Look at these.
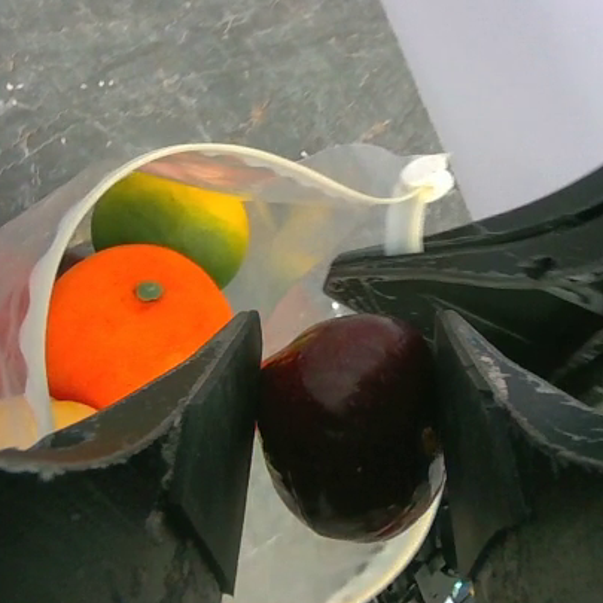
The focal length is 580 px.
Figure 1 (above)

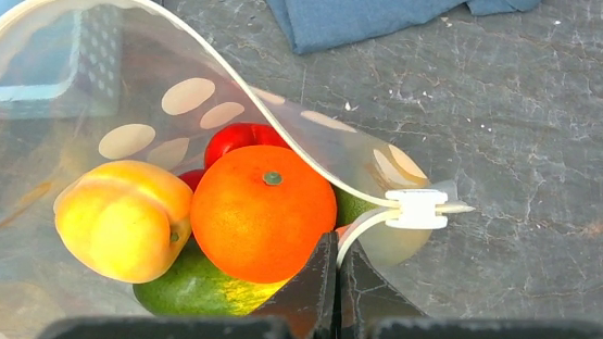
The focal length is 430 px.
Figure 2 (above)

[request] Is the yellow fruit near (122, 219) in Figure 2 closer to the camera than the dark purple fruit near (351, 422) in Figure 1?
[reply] No
